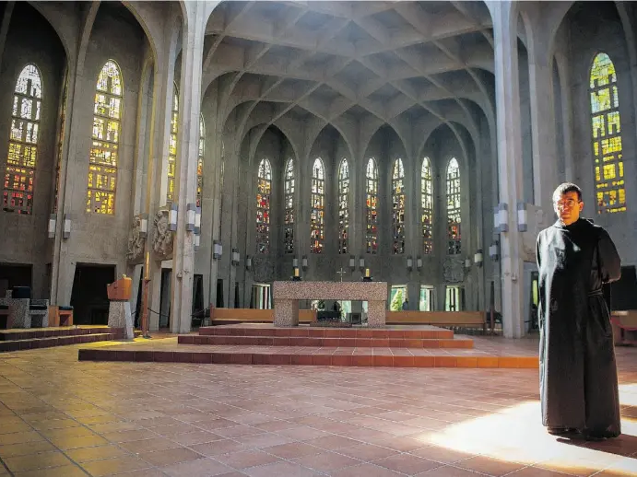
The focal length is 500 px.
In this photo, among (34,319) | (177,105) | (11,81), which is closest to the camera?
(34,319)

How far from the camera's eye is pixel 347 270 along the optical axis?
2776 cm

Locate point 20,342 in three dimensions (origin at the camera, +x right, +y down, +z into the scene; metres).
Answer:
(-5.80, 2.02, 9.79)

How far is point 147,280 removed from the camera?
42.9 ft

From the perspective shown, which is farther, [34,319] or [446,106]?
[446,106]

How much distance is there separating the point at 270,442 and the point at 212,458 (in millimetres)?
473

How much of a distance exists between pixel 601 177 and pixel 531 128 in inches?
136

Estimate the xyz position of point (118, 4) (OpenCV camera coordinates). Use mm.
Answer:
(-7732, -9067, 19457)

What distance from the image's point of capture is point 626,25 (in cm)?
1852

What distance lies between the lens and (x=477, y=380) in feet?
21.3

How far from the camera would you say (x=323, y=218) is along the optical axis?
2941cm

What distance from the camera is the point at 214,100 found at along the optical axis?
78.1 feet

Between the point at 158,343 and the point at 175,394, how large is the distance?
5908 millimetres

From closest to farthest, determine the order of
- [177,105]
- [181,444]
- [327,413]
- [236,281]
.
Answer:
[181,444]
[327,413]
[177,105]
[236,281]

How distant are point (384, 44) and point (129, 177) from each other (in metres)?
12.0

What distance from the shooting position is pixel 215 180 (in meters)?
23.2

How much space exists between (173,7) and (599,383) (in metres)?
18.9

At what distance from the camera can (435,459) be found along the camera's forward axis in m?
2.94

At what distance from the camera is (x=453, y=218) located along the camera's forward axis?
92.8 feet

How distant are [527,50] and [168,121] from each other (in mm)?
13101

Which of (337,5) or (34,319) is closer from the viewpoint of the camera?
(34,319)

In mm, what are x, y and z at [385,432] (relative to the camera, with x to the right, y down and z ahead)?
(481, 1386, 3608)

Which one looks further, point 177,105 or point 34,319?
point 177,105
